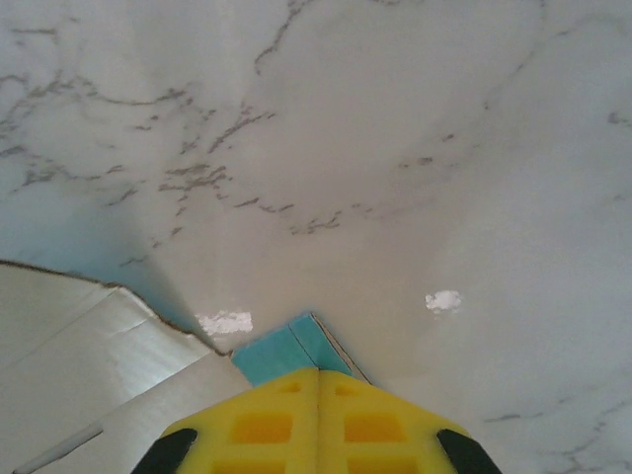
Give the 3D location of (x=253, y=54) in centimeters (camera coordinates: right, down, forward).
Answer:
(-1.1, -3.4, 7.0)

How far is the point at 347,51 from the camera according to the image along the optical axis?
0.069 metres

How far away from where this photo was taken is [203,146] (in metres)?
0.077

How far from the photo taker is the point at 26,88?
0.243 feet

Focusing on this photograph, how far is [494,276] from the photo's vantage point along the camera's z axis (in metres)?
0.085

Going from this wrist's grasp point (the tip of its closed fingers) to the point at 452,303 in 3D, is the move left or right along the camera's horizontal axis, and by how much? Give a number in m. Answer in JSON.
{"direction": "right", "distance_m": 0.030}

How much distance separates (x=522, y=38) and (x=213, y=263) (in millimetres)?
74

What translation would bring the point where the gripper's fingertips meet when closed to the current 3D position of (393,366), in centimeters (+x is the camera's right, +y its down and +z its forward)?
(1.9, -0.5, 0.2)

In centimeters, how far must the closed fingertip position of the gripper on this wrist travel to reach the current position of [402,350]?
2.2

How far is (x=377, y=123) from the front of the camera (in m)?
0.073

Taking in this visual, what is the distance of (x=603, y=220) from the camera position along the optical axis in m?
0.078

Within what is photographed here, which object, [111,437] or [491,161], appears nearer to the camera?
[491,161]

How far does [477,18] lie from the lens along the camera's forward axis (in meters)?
0.066

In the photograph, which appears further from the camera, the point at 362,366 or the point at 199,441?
the point at 362,366

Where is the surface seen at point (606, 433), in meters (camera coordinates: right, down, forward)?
(0.076, 0.050, 0.100)

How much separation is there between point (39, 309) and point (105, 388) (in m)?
0.026

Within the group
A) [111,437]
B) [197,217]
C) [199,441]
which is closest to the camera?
[199,441]

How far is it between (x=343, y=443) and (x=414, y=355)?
0.128 feet

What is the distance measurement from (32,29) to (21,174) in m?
0.029

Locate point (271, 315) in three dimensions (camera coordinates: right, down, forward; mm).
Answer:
(-10, 18, 91)

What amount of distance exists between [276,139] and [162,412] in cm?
7.8

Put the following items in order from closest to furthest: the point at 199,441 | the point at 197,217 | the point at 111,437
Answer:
1. the point at 199,441
2. the point at 197,217
3. the point at 111,437

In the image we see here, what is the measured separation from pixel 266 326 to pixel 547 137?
0.071 metres

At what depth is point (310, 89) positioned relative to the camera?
7.2cm

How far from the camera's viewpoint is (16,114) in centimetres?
7.6

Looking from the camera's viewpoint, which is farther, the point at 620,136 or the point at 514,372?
the point at 514,372

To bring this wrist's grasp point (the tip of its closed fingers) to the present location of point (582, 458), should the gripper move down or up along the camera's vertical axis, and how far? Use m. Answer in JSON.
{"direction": "down", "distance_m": 0.023}
